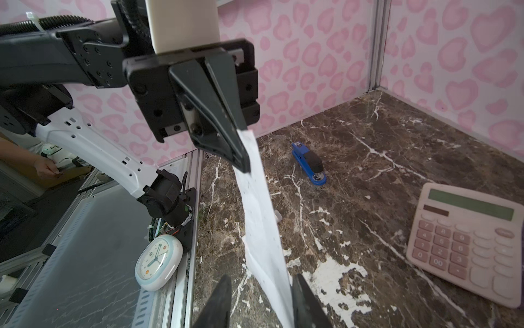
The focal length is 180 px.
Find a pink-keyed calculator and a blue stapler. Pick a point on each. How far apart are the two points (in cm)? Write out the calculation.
Pink-keyed calculator: at (464, 244), depth: about 28.5 cm
Blue stapler: at (308, 158), depth: about 45.7 cm
Difference across the image: about 23.6 cm
Depth difference = 45.7 - 28.5 = 17.2 cm
Distance = sqrt(difference across the image^2 + depth difference^2) = sqrt(23.6^2 + 17.2^2) = 29.2 cm
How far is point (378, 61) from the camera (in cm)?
66.7
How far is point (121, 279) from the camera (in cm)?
44.5
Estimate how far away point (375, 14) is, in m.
0.594
